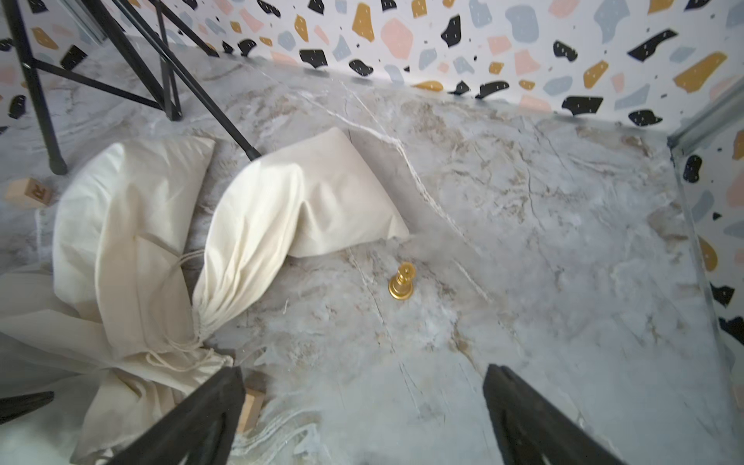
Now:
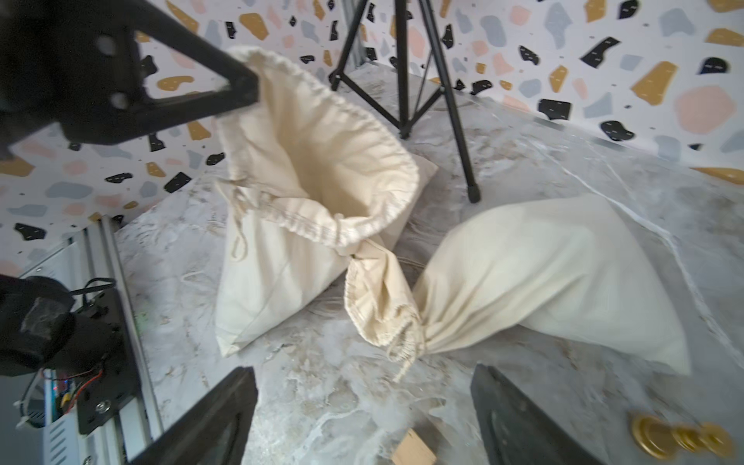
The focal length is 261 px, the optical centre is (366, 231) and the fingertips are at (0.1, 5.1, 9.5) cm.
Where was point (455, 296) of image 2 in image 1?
[229, 260]
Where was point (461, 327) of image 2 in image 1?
[240, 285]
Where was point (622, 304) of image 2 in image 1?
[345, 209]
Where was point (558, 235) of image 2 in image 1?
[285, 175]
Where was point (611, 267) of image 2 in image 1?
[323, 187]
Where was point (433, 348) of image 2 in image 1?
[228, 315]
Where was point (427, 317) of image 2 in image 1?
[211, 292]
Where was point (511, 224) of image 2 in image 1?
[253, 178]
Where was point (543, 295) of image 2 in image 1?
[289, 228]
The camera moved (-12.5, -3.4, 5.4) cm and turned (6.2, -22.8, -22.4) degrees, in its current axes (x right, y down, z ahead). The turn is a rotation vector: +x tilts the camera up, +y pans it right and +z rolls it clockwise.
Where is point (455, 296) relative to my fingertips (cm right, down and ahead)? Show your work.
In image 1: (229, 260)
Lens distortion: small
Without the rotation = (229, 260) rotated by (-6.2, 22.8, 22.4) degrees = (335, 254)
Shift in x = 335 - 455 = -120 px
Pixels from centre = 335 - 366 = -31 px
Depth = (focal length · move right - pixels from centre · move ahead) / shift = (261 · (-12.5) - (-31) · 5.4) / (-120) = (-3262.5 - (-167.4)) / (-120) = -3095.1 / (-120) = 25.8 cm
Right of the camera ≈ 8.8 cm
Down from the camera ≈ 6.0 cm
From the fingertips = (right, down, depth) - fingertips = (8.8, 6.0, 25.8) - (0.1, 5.1, 9.5) = (8.7, 0.9, 16.3) cm
Between the fingers? no
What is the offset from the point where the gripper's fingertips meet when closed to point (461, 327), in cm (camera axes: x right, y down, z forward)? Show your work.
In image 1: (240, 285)
Lens distortion: small
Without the rotation = (240, 285) rotated by (-6.2, 22.8, 22.4) degrees = (334, 278)
Shift in x = 334 - 461 = -127 px
Pixels from centre = 334 - 366 = -32 px
Depth = (focal length · move right - pixels from centre · move ahead) / shift = (261 · (-12.5) - (-32) · 5.4) / (-127) = (-3262.5 - (-172.8)) / (-127) = -3089.7 / (-127) = 24.3 cm
Right of the camera ≈ 8.9 cm
Down from the camera ≈ 8.4 cm
From the fingertips = (right, down, depth) - fingertips = (8.9, 8.4, 24.3) - (0.1, 5.1, 9.5) = (8.8, 3.3, 14.8) cm
Between the fingers? no
